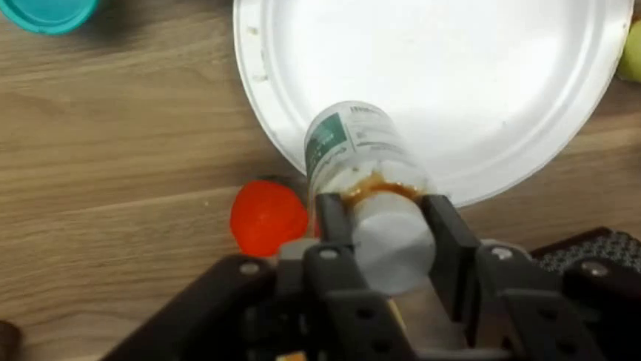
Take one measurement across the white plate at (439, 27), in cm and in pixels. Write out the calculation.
Actual size ≈ 21.9 cm
Edge pixels: (234, 46), (623, 46)
Size in pixels = 623 - 234 = 389 px
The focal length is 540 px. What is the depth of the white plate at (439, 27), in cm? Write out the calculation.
Distance = focal length * actual size / size in pixels = 540 * 21.9 / 389 = 30.4 cm
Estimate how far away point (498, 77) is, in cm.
32.2
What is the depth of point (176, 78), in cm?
32.0
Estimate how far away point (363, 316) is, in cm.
9.7
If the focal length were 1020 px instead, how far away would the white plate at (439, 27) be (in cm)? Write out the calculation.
Distance = focal length * actual size / size in pixels = 1020 * 21.9 / 389 = 57.4 cm
